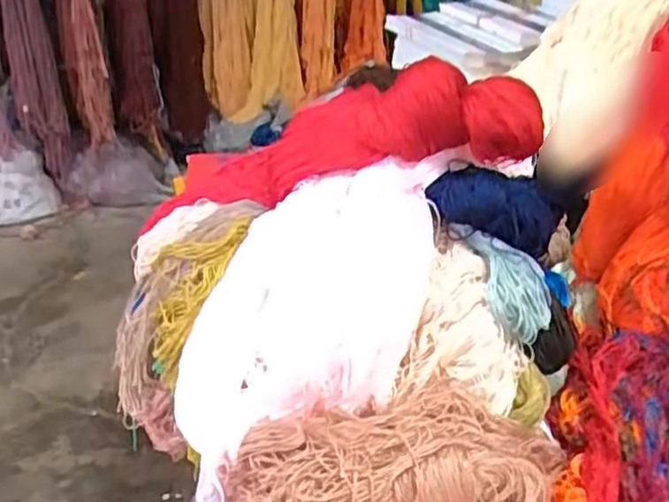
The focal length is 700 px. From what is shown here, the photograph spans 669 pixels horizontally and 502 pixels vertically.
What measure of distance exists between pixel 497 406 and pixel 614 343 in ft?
0.51

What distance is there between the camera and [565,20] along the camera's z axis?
87.4cm

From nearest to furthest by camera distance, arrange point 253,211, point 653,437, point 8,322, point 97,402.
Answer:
point 653,437 → point 253,211 → point 97,402 → point 8,322

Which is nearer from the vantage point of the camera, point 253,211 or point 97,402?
point 253,211

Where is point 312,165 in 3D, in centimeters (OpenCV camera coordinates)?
(-1.9, -7.3, 59.6)

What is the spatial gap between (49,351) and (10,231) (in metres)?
0.60

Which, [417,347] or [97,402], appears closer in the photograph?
[417,347]

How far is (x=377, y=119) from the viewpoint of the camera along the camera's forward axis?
0.57m

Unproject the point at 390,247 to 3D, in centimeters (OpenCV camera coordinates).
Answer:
(4.5, -0.3, 57.0)

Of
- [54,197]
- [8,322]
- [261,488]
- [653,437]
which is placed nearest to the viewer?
[261,488]

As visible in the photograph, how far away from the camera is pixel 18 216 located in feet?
7.84

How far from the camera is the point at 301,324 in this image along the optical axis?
54.5 centimetres

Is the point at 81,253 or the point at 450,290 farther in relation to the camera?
the point at 81,253

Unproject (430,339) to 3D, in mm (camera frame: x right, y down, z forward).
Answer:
(75, 69, 542)

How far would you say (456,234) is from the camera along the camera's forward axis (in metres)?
0.59

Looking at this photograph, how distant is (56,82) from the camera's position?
7.044ft

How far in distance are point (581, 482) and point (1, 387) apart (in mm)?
1508

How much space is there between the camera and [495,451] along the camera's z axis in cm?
50.9

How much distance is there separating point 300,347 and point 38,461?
112.0 centimetres

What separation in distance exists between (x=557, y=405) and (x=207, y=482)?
0.31 m

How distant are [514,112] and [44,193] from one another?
85.11 inches

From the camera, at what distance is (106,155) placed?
2.71 m

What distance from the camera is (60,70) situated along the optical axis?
7.427 ft
